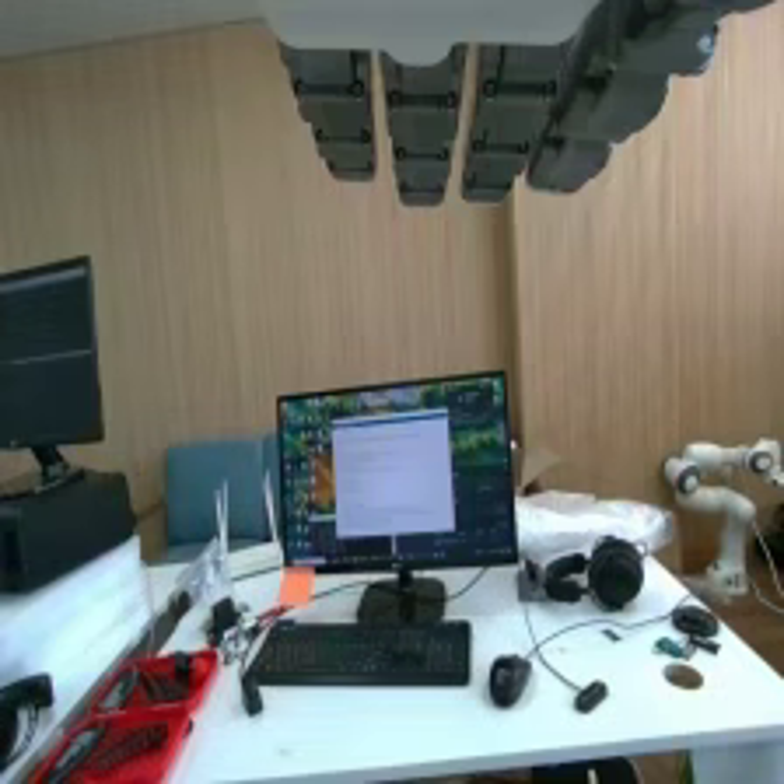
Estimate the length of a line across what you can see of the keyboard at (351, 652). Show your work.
Actual size ≈ 42.4 cm
Edges: (260, 652), (467, 652)
Size in the image = 467 - 260 = 207 px
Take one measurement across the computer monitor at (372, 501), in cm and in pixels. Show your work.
Actual size ≈ 53.2 cm
Edges: (281, 509), (511, 491)
Size in the image = sqrt((511 - 281)^2 + (509 - 491)^2) = 231 px
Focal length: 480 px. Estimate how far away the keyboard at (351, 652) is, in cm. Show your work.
Depth = focal length * actual size / size in the image = 480 * 42.4 / 207 = 98.3 cm
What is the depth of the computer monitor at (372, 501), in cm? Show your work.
Depth = focal length * actual size / size in the image = 480 * 53.2 / 231 = 110.5 cm
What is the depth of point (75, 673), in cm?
103.0
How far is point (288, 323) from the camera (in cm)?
269.8
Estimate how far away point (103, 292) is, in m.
2.691
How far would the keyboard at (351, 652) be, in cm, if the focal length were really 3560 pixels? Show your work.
Depth = focal length * actual size / size in the image = 3560 * 42.4 / 207 = 729.2 cm
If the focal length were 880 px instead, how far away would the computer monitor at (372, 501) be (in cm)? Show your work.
Depth = focal length * actual size / size in the image = 880 * 53.2 / 231 = 202.7 cm
